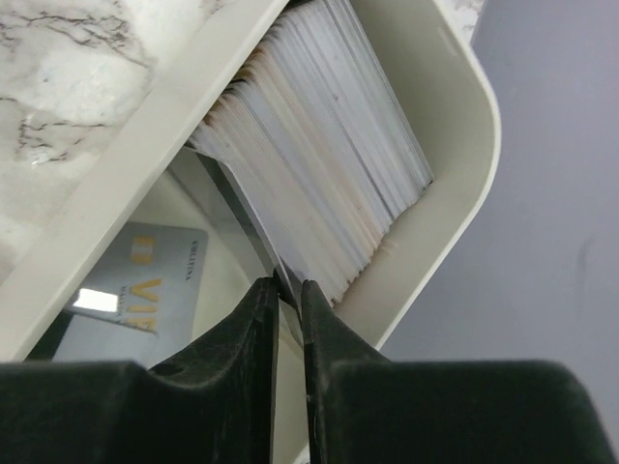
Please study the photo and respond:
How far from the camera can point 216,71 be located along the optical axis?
0.373 ft

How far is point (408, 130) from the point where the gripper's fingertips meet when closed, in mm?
74

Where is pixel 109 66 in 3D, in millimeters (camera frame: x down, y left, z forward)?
(-61, 73, 152)

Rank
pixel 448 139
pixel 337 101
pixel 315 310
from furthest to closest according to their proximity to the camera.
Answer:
pixel 448 139, pixel 337 101, pixel 315 310

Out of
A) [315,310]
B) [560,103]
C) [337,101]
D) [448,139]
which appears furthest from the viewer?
[560,103]

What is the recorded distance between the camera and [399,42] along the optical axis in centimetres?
14.6

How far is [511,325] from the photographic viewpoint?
0.237m

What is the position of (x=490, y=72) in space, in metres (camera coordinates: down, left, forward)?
(-0.098, -0.111, 0.257)

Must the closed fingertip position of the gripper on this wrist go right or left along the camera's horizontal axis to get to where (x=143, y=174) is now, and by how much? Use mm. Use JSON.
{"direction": "left", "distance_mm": 35}

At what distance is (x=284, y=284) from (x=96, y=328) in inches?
3.39

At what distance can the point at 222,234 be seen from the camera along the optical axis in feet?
0.620

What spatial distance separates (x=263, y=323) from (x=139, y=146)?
0.065 meters

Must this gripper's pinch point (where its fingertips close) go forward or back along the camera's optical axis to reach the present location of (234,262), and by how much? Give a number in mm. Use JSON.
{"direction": "forward", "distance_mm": 48}

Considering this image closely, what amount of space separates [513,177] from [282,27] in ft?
0.572

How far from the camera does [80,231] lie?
0.385 feet

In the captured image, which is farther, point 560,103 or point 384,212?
point 560,103

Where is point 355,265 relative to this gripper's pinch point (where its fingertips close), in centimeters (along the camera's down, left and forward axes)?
(-0.7, -2.4, 1.3)

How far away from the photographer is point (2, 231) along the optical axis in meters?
0.149

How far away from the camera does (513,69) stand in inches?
9.77

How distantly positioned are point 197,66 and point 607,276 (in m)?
0.211

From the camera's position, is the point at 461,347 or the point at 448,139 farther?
the point at 461,347

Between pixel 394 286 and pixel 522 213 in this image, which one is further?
pixel 522 213

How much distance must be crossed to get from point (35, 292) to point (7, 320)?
16 millimetres

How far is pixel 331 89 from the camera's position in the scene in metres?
0.138

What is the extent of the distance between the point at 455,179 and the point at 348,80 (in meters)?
0.056

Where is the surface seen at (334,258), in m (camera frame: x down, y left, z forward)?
(0.010, -0.009, 0.157)

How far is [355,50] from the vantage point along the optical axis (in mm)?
141
